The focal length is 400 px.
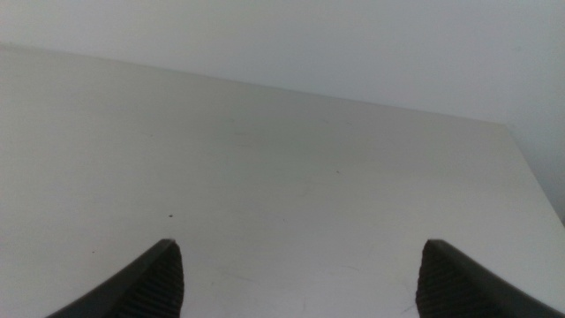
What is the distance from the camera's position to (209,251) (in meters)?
0.326

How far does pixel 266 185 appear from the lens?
0.412 metres

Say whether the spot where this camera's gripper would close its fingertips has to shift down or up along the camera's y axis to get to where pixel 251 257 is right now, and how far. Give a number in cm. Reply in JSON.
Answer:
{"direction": "down", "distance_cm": 4.8}

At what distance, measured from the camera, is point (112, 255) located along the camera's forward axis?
31.3 centimetres

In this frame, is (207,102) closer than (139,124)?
No

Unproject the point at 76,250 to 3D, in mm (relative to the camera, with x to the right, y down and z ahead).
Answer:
(-161, 71, 314)

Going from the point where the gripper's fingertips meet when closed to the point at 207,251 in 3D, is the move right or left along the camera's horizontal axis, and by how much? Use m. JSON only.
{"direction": "left", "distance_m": 0.067}

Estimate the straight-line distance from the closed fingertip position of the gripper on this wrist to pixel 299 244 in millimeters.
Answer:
227

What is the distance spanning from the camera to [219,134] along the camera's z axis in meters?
0.495

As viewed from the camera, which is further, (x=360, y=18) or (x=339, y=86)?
(x=339, y=86)

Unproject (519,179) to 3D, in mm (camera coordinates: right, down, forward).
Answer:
(274, 24, 464)

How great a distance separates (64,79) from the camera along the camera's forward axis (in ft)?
1.965

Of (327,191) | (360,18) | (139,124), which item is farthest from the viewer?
(360,18)

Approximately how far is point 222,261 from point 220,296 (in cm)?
3.4

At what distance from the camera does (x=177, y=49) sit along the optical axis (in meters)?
0.642

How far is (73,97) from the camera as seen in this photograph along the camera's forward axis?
546mm

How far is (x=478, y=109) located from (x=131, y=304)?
61.7 cm

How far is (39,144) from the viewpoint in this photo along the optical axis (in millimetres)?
439

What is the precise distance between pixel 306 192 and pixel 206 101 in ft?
0.807

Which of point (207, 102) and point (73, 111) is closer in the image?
point (73, 111)

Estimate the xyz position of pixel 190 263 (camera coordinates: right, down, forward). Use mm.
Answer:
(-72, 82, 313)

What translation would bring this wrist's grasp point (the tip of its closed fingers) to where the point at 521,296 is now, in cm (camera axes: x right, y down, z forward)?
(4.3, -0.3, -3.5)

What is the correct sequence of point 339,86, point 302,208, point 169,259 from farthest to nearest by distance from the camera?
point 339,86
point 302,208
point 169,259

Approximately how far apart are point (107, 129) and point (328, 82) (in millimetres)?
326

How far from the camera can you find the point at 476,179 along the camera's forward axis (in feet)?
1.495

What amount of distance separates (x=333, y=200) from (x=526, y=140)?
0.387 m

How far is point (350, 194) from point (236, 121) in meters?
0.197
